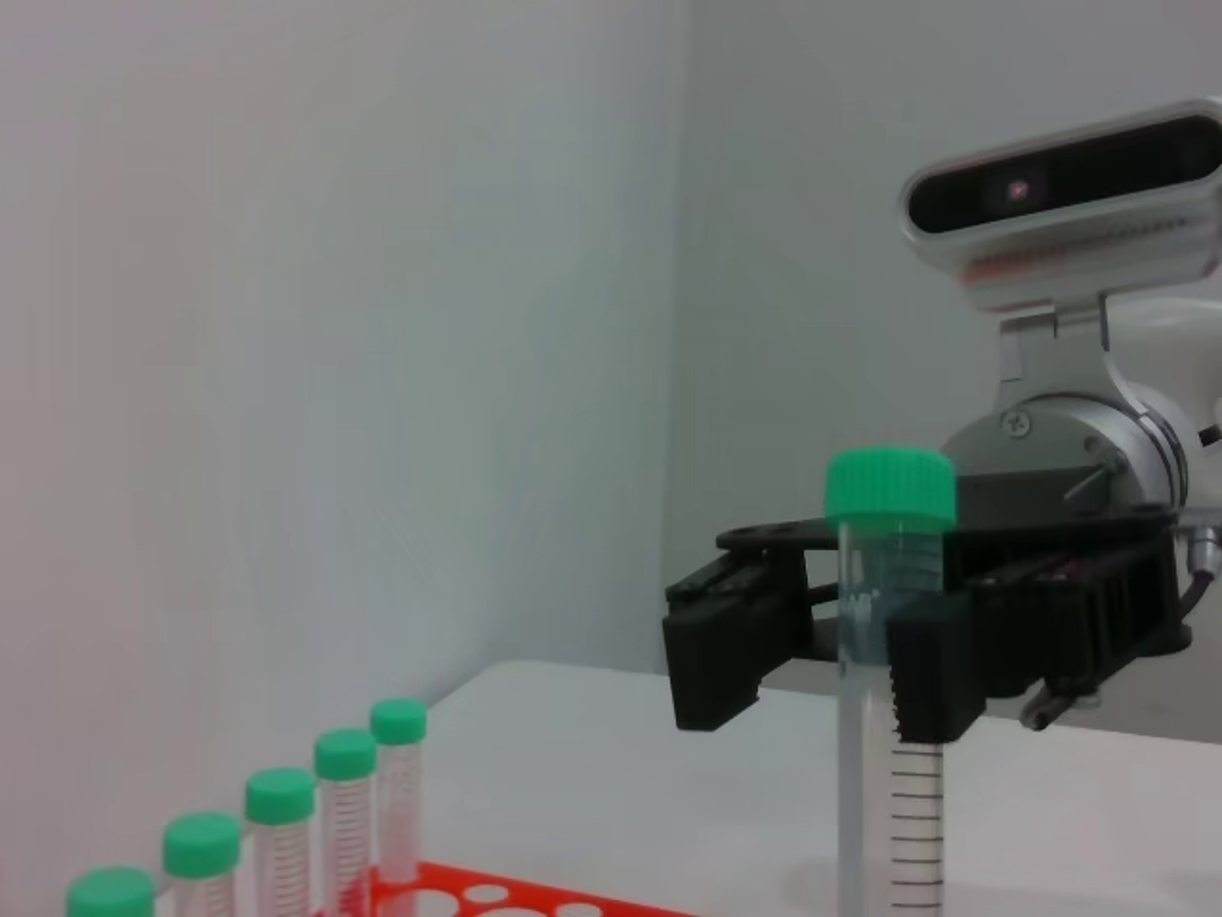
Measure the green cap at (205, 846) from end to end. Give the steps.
True size ≈ 2.1 cm
Edges: (163, 846), (239, 846)
Size in pixels = 239 - 163 = 76 px
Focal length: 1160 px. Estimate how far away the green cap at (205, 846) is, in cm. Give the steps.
Distance = focal length · true size / size in pixels = 1160 · 2.1 / 76 = 32.1 cm
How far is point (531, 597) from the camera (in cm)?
86.9
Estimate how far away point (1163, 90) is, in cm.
94.3
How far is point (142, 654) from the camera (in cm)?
49.3
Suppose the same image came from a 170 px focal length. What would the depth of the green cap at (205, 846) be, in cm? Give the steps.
Distance = focal length · true size / size in pixels = 170 · 2.1 / 76 = 4.7 cm
